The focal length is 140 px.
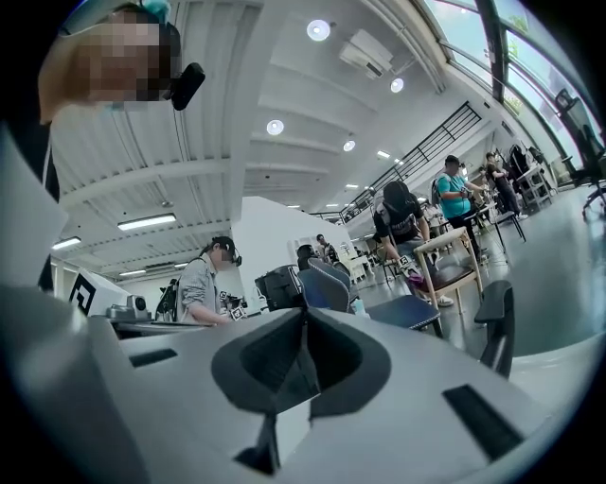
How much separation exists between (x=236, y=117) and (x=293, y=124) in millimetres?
4111

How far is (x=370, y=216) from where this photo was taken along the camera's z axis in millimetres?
5710

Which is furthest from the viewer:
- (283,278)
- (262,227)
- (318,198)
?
(318,198)

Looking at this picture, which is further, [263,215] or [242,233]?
[263,215]

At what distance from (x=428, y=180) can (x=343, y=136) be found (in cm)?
376.7

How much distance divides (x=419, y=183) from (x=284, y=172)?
5.353 metres

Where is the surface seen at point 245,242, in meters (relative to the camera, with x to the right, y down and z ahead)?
(-1.276, 0.064, 3.084)

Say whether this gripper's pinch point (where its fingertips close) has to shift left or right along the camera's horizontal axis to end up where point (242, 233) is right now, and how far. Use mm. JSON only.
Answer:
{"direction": "left", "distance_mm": 1362}

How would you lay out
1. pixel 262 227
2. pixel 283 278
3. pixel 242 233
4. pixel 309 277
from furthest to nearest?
pixel 262 227 → pixel 242 233 → pixel 283 278 → pixel 309 277

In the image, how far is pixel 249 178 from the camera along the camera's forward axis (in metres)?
5.648

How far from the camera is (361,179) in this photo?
20.907 ft

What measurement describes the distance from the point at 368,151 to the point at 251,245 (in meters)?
5.909

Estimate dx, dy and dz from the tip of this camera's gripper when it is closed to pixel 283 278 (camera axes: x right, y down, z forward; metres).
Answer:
(-0.327, 0.634, 2.355)

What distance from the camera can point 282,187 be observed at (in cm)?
673.3

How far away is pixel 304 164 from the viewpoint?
6.109 metres

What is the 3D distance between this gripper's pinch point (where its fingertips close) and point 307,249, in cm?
173.2

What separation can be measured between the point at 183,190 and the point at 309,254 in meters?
2.275

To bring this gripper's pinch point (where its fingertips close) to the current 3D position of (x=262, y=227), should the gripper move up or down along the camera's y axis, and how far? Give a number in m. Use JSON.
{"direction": "up", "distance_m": 0.367}

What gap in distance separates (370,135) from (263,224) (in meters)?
5.583

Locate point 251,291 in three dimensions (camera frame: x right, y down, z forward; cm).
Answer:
(-102.6, 104.8, 268.7)

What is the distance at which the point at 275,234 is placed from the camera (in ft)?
12.057

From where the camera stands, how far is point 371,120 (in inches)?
175.93

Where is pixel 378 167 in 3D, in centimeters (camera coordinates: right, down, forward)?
(333.5, -317.2, 547.7)

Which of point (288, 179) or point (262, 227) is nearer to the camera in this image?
point (262, 227)

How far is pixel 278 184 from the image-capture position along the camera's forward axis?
6649 mm

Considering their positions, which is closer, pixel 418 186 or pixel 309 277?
pixel 309 277

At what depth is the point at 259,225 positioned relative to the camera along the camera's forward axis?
3.529 metres
